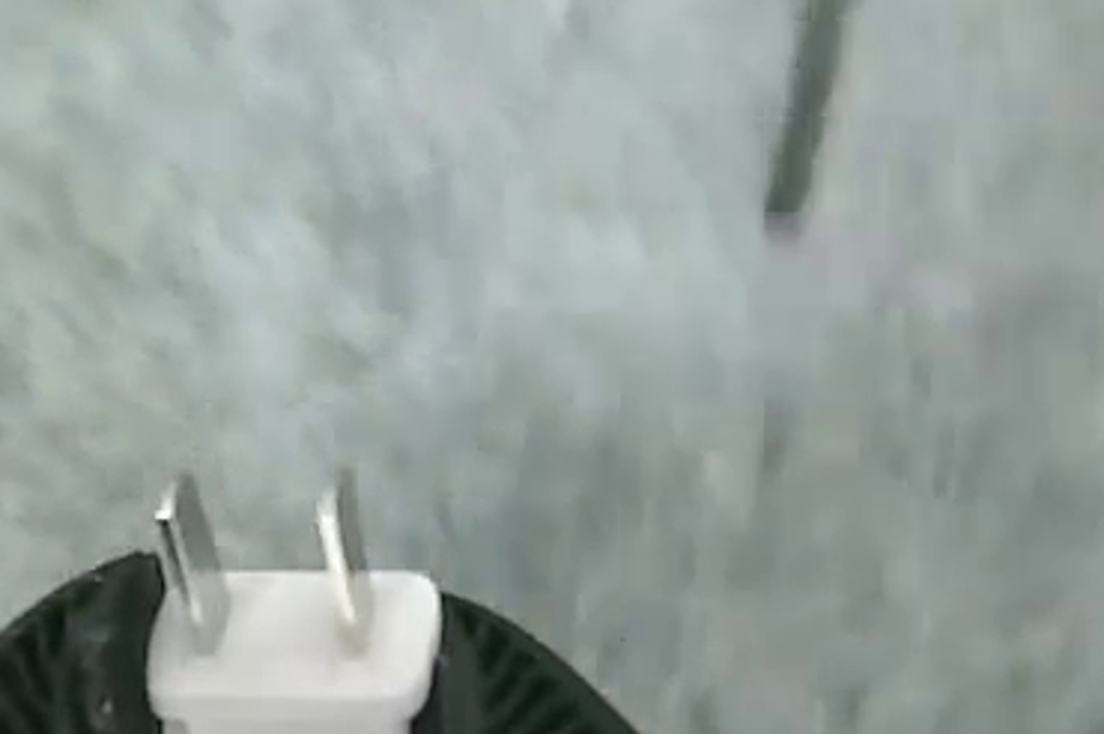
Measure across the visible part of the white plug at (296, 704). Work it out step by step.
True size ≈ 2.3 cm
Edge pixels: (154, 698), (416, 710)
Apparent size = sqrt((416 - 154)^2 + (710 - 698)^2) = 262 px
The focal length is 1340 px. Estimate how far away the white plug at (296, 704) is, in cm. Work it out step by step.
Depth = focal length * true size / apparent size = 1340 * 2.3 / 262 = 11.8 cm
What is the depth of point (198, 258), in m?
0.148
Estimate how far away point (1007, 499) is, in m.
0.163
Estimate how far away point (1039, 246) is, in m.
0.150
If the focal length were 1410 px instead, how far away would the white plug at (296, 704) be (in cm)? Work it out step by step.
Depth = focal length * true size / apparent size = 1410 * 2.3 / 262 = 12.4 cm
